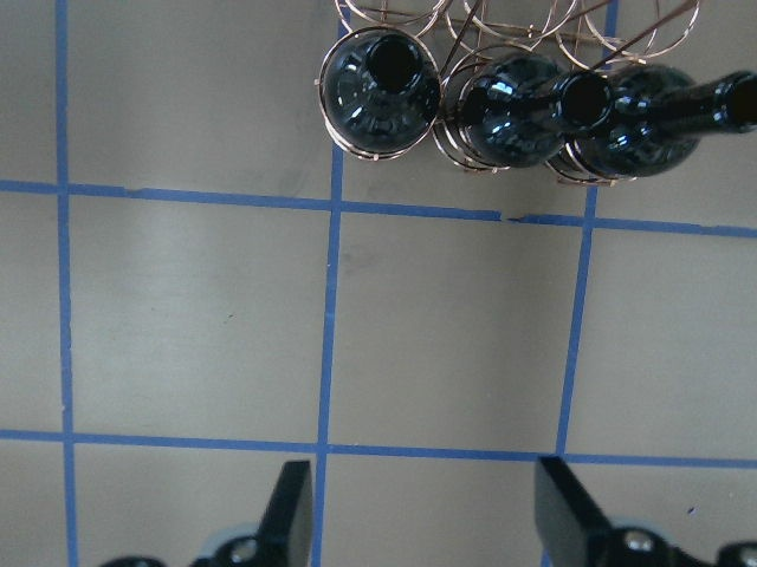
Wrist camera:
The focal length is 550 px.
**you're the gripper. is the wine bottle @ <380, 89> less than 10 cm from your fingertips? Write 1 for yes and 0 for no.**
0

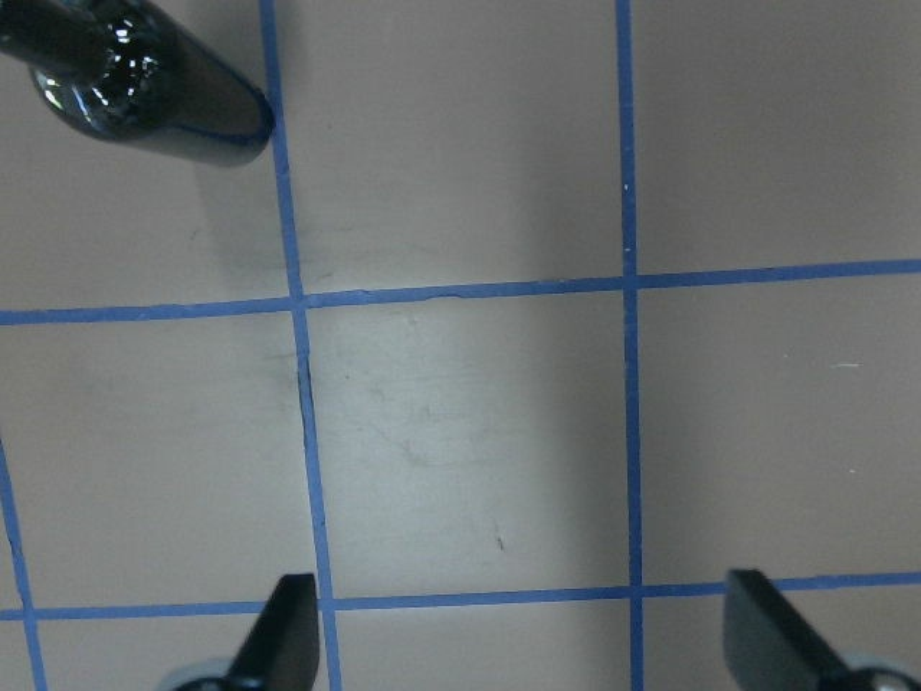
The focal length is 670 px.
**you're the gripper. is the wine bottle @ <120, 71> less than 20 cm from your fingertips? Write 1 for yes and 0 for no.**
0

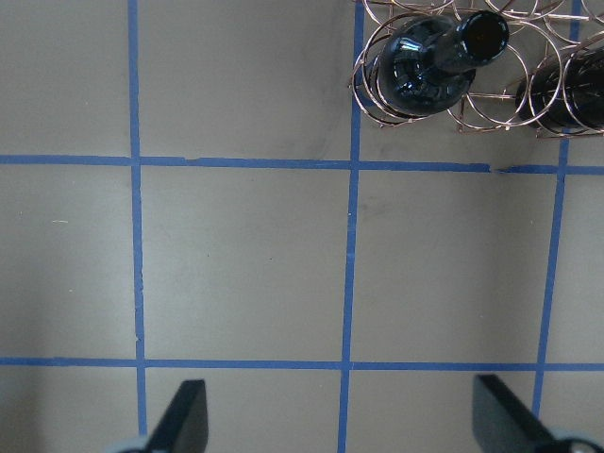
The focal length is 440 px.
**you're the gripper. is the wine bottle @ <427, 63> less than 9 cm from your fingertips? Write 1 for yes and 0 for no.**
0

